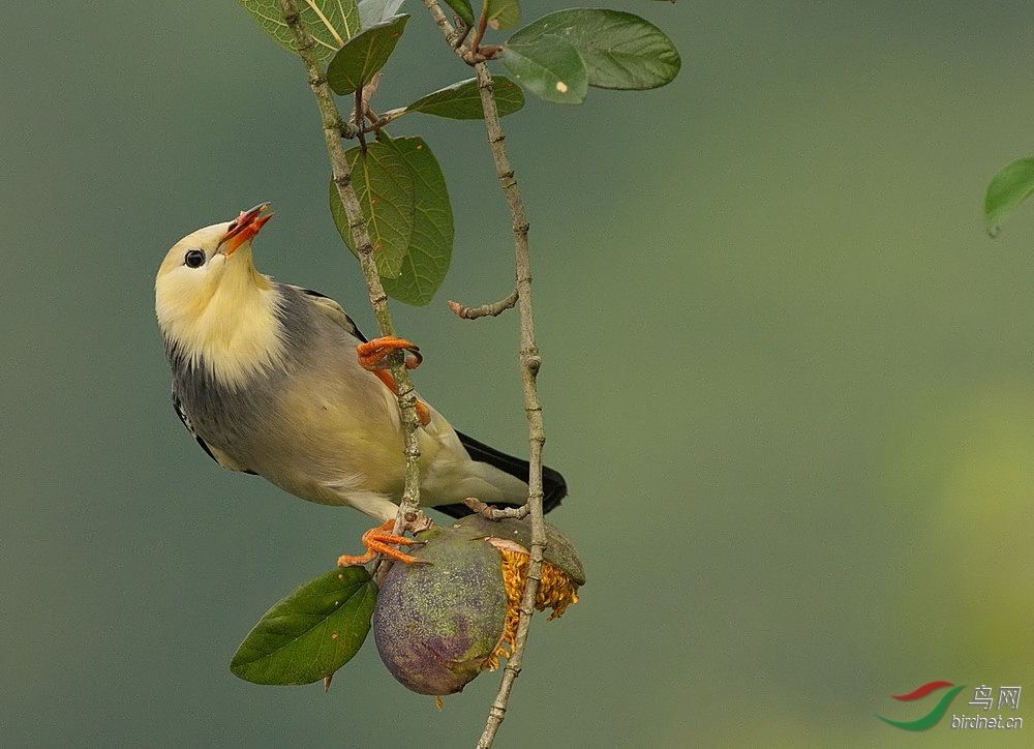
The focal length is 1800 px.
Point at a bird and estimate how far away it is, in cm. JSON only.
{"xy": [309, 392], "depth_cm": 81.2}
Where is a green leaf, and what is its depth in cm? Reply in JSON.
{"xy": [610, 46], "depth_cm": 67.2}
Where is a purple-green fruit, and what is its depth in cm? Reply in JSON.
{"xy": [464, 601], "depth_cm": 67.5}
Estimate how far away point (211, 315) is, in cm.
81.1
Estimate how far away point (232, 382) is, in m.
0.811
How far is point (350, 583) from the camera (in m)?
0.699
